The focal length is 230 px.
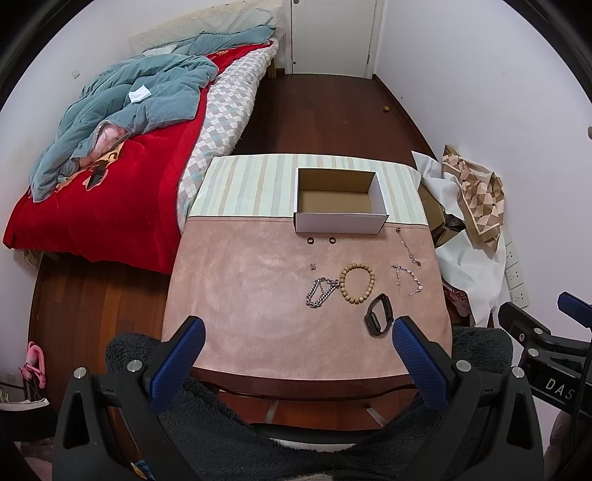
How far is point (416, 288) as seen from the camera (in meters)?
0.416

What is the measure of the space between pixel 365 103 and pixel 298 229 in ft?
5.690

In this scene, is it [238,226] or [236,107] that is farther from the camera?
[236,107]

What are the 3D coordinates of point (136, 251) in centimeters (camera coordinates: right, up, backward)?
(-50.4, -0.2, -58.1)

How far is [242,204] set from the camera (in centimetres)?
50.4

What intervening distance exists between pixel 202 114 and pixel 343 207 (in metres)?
0.591

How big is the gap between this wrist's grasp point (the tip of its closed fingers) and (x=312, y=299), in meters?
0.285

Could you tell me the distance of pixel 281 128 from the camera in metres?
1.349

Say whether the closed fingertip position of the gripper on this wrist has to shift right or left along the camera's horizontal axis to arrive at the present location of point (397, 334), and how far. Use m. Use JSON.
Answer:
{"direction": "right", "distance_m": 0.052}

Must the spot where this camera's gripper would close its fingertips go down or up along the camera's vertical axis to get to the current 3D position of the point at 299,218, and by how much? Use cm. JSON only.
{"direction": "up", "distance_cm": 9.6}

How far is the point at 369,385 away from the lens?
0.338 metres

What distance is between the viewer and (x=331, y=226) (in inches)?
17.53

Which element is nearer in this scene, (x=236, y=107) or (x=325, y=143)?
(x=236, y=107)

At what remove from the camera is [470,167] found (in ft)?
2.581

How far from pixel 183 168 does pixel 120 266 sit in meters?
0.780

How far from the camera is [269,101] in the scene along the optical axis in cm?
154.9

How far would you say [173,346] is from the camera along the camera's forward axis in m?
0.080

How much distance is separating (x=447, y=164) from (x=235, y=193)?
38.07 inches

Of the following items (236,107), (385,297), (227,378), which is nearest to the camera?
(227,378)

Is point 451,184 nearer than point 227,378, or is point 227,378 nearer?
point 227,378

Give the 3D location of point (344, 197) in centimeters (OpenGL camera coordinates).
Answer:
(10.9, 12.5, -51.3)

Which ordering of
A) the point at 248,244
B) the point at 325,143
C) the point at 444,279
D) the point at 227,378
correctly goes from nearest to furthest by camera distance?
the point at 227,378 < the point at 248,244 < the point at 444,279 < the point at 325,143

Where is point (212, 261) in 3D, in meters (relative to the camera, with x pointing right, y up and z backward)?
(-0.174, -0.022, -0.440)

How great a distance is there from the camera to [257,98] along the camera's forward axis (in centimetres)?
158.0

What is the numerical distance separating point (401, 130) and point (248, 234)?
1.554 metres

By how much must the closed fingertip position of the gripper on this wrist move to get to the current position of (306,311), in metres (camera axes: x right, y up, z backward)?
(0.015, -0.073, -0.268)

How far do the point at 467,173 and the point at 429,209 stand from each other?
290 millimetres
